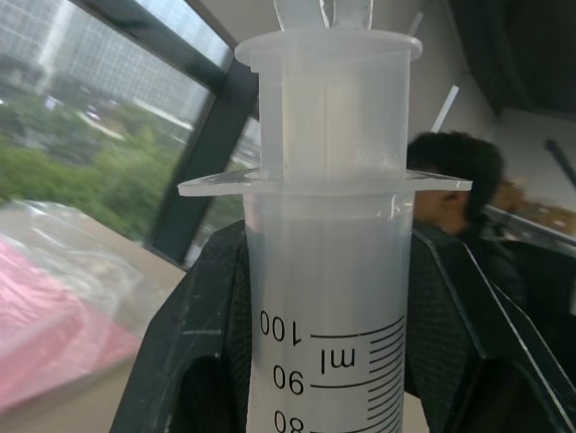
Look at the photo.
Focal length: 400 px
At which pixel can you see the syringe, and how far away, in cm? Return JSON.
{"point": [330, 297], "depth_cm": 7.8}
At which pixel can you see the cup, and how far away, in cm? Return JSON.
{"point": null, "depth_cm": null}
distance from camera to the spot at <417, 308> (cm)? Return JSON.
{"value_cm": 8.0}
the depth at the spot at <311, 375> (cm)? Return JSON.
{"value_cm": 8.1}
